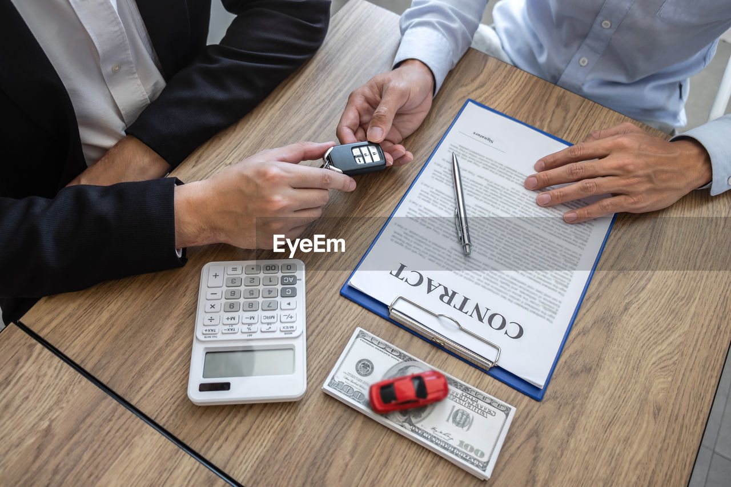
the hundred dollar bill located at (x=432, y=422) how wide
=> 0.064m
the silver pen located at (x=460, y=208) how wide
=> 0.010m
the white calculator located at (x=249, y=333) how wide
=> 0.102m
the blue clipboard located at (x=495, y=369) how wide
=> 0.227m
